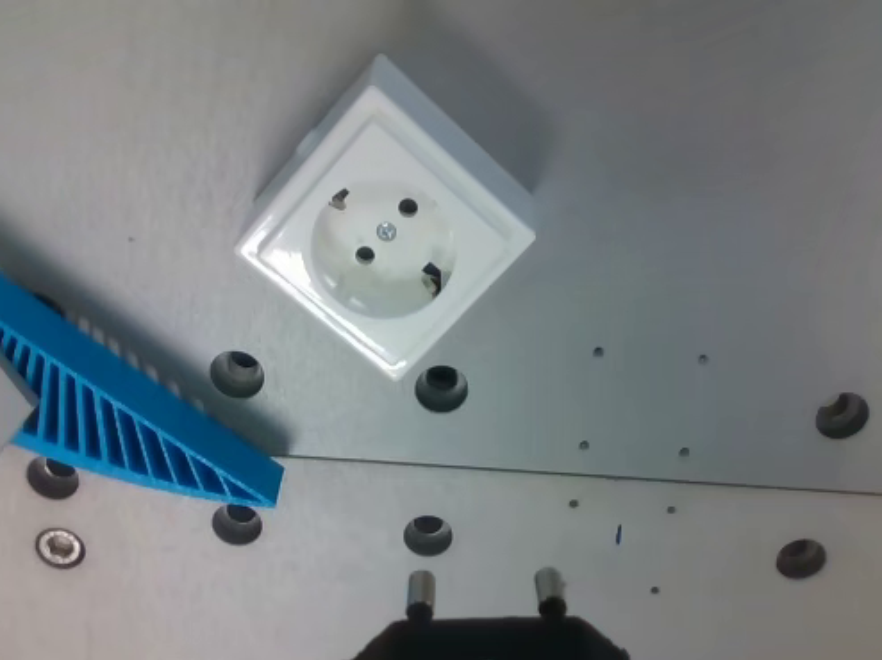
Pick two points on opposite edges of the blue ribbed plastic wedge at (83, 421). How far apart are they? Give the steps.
Real span ≈ 3.6 cm
Endpoints: (57, 459), (124, 362)
Span in the image = sqrt((124 - 57)^2 + (459 - 362)^2) = 118 px
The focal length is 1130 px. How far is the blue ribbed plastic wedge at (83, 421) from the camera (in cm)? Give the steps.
Depth = focal length * real span / span in the image = 1130 * 3.6 / 118 = 34.5 cm
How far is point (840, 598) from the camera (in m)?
0.432
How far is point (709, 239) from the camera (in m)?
0.356
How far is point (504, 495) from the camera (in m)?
0.400
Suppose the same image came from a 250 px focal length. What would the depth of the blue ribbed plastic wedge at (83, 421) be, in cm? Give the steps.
Depth = focal length * real span / span in the image = 250 * 3.6 / 118 = 7.6 cm
